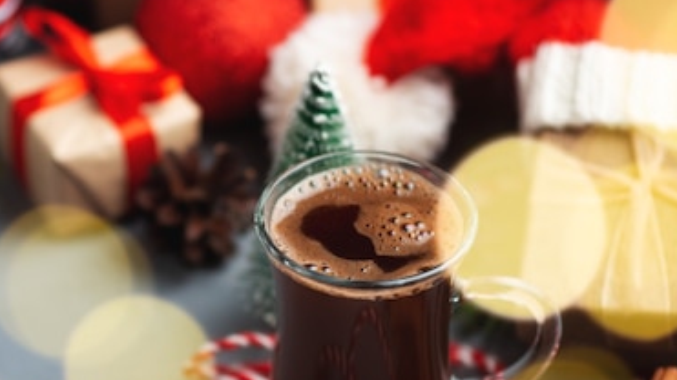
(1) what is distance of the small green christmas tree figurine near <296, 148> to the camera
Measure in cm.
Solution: 81.7 cm
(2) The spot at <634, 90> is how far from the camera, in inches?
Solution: 32.1 in
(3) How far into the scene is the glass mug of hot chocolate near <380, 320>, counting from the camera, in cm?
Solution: 71.2 cm
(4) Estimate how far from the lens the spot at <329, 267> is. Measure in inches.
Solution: 28.1 in
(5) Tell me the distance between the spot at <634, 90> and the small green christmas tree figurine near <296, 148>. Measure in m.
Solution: 0.134 m
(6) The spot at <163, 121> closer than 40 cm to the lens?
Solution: No
